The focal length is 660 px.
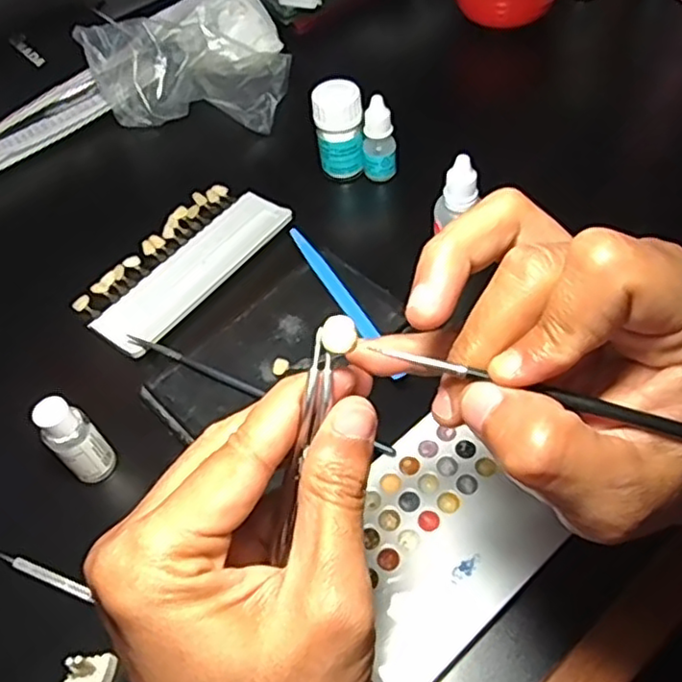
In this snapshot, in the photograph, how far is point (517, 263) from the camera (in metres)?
0.19

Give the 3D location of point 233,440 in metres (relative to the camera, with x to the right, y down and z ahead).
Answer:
(-0.031, 0.029, 0.195)

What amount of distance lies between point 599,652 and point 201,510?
20.8 centimetres

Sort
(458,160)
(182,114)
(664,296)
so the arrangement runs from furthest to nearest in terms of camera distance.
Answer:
(182,114), (458,160), (664,296)

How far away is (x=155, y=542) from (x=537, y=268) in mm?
130

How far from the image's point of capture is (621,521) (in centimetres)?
17.9

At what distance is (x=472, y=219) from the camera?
0.657 feet

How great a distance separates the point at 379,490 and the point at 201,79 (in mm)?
374

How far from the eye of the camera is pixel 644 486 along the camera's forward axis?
180mm

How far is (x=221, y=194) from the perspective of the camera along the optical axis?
19.39 inches

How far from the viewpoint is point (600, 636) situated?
11.64 inches

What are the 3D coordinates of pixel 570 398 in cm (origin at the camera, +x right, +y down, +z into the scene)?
(6.6, 1.6, 18.9)

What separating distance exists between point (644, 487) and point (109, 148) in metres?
0.52

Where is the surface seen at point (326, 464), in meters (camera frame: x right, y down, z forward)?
(-0.004, 0.037, 0.199)

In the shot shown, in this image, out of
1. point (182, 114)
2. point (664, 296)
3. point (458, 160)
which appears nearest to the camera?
point (664, 296)

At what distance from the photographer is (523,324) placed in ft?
0.62

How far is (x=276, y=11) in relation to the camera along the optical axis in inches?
23.90

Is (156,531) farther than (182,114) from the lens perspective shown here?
No

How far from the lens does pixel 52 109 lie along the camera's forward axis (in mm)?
551

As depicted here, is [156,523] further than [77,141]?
No

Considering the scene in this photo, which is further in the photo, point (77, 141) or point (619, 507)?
point (77, 141)

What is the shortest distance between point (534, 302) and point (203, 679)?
0.445 ft
